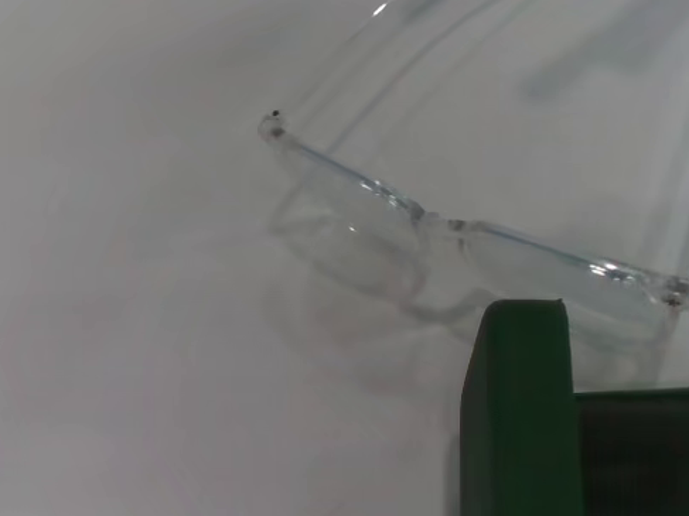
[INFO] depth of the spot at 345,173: 12in
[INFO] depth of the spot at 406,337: 11in
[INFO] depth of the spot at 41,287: 13in
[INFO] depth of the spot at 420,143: 12in
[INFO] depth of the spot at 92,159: 14in
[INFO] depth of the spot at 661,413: 9in
